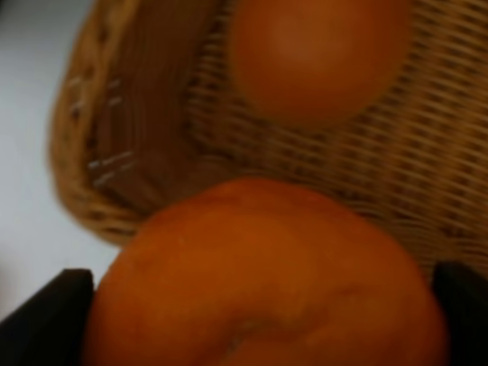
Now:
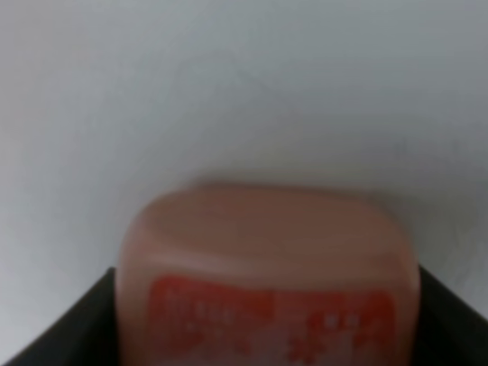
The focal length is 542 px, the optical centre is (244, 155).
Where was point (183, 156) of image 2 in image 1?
out of view
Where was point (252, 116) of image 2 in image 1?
out of view
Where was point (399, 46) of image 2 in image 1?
out of view
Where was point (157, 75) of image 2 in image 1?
out of view
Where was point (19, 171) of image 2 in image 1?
out of view
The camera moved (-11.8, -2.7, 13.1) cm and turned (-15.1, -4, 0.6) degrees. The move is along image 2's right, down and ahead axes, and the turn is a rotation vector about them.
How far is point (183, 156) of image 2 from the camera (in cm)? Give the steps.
Same point in image 1: out of view, so can't triangulate
Depth by eye ≈ 11.2 cm
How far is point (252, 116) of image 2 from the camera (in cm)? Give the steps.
Same point in image 1: out of view, so can't triangulate
Depth by eye ≈ 11.0 cm
